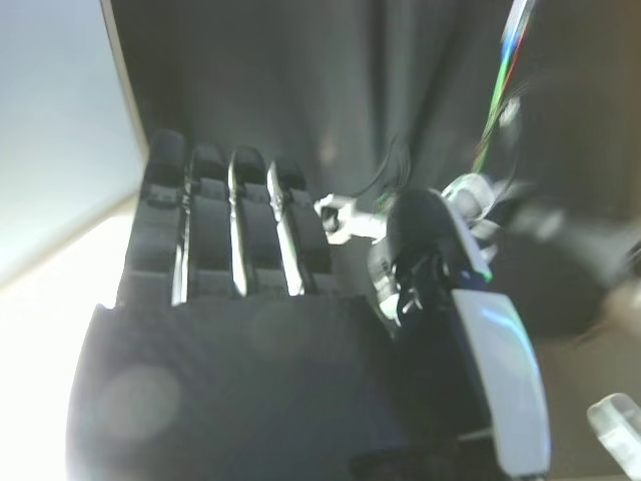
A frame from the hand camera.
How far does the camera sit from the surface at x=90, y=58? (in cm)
about 21.8cm

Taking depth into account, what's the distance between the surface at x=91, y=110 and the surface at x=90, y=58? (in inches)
about 1.5in

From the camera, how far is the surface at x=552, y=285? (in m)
about 1.197m

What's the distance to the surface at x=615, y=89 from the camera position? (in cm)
about 82.1cm

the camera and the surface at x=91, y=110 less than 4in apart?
no

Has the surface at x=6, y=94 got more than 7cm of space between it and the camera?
yes

